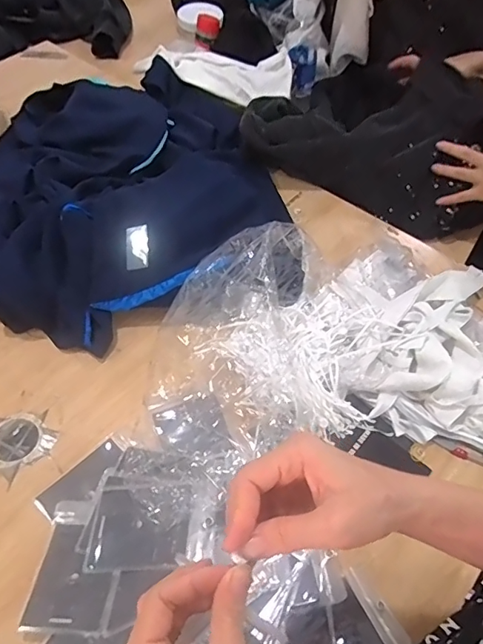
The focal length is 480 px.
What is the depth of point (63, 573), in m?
0.484
